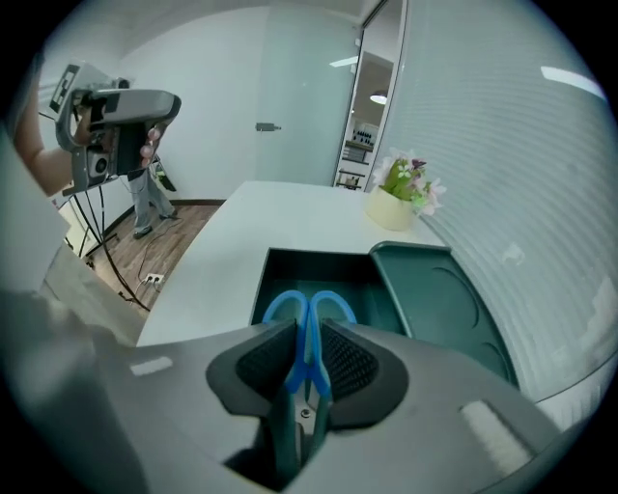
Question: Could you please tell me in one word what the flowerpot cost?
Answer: Unknown

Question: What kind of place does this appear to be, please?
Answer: It appears to be an indoor room with a wooden floor and glass partitions.

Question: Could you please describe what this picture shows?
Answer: A gripper holds blue-handled scissors over a dark green container on a white table, with a pot of flowers further back and a person holding a device on the left.

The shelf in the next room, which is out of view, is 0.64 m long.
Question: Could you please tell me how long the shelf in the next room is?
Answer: It is 0.64 m long.

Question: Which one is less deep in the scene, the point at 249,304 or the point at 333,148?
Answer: the point at 249,304

